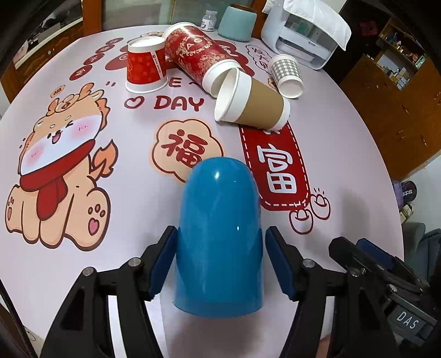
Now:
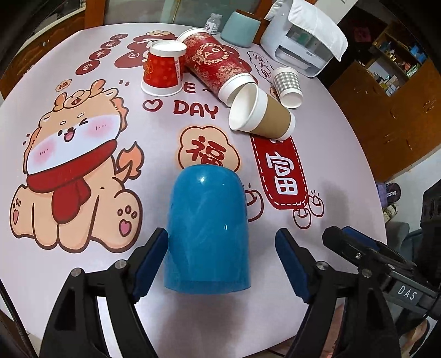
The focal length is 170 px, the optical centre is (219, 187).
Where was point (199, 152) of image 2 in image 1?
[175, 147]
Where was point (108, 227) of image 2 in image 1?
[79, 225]
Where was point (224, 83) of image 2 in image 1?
[206, 72]
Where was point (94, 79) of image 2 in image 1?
[85, 83]
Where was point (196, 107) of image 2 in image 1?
[179, 101]
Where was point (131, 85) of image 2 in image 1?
[116, 85]
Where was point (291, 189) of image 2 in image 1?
[288, 186]
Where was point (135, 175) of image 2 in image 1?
[107, 172]
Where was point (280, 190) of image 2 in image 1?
[273, 188]
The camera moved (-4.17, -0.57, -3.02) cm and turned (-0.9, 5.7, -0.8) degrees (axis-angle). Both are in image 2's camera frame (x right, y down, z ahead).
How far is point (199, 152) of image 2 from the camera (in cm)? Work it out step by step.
In image 1: (175, 147)
Lens distortion: small
Without the rotation = (175, 147) rotated by (0.9, -5.7, 0.8) degrees = (157, 142)
Shift in x = 157 - 199 = -42 px
Pixels from centre = 157 - 219 = -62 px
Depth = (focal length * move right - pixels from centre * move ahead) / shift = (170 * (-4.17) - (-62) * (-3.02)) / (-42) = (-708.9 - 187.24) / (-42) = -896.14 / (-42) = 21.3 cm
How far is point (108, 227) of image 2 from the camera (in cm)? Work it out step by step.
In image 1: (79, 225)
Lens distortion: too large to triangulate
Depth by eye: about 14.0 cm
